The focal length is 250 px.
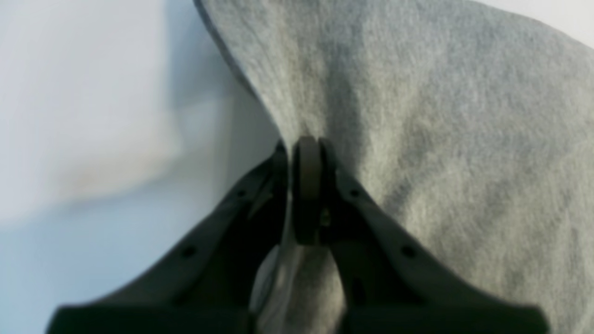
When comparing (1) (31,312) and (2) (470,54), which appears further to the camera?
(2) (470,54)

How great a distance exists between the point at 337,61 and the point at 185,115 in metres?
0.09

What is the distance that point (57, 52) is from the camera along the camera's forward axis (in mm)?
129

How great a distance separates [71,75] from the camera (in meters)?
0.13

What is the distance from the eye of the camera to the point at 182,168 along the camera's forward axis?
125 mm

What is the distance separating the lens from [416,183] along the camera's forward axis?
0.14m

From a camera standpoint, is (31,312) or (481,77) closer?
(31,312)

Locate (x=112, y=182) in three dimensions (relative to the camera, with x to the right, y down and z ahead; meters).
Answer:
(-0.094, 0.006, 0.125)

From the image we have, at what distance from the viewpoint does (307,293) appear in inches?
4.63

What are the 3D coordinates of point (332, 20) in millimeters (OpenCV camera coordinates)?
(17, -84, 142)

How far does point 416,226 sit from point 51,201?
0.616 ft

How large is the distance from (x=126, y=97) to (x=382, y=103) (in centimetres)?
13.6

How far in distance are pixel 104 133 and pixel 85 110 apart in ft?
0.05

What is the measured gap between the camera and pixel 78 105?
129 mm

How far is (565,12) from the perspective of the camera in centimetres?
17.5

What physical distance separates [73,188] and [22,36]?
85mm

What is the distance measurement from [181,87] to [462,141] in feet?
0.53

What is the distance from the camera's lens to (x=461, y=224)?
0.464 feet

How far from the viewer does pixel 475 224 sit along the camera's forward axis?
14.3 centimetres

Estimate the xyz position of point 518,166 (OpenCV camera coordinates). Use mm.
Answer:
(133, -2, 153)
